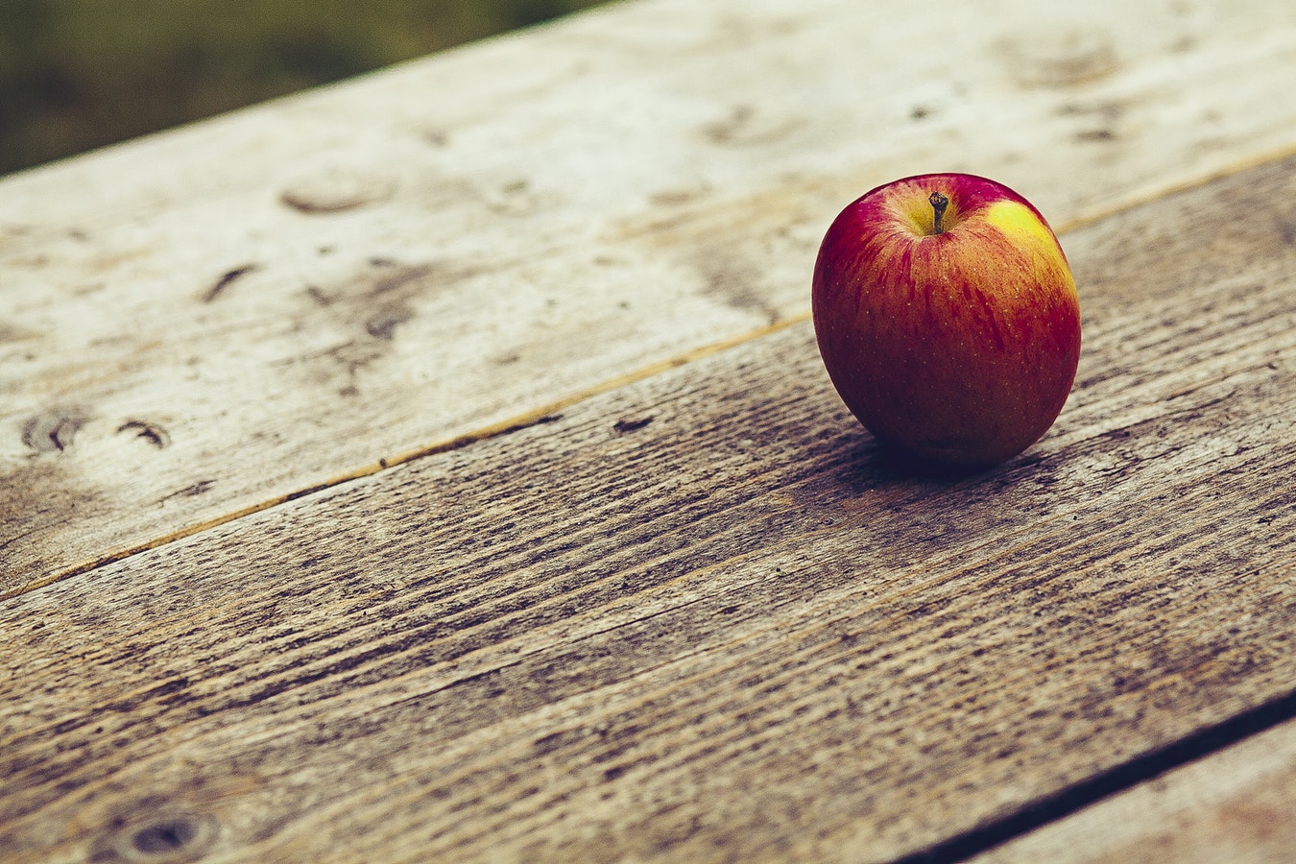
What distance separates point (683, 547) from the camera? No need to be exact.
It's about 449 millimeters away.

What distance separates the apple seen at (947, 319) from the camera? No need to be exact.
It's about 440 millimeters away.

What distance separates point (55, 444) from the camera? No need to be exact.
It's about 513 millimeters away.

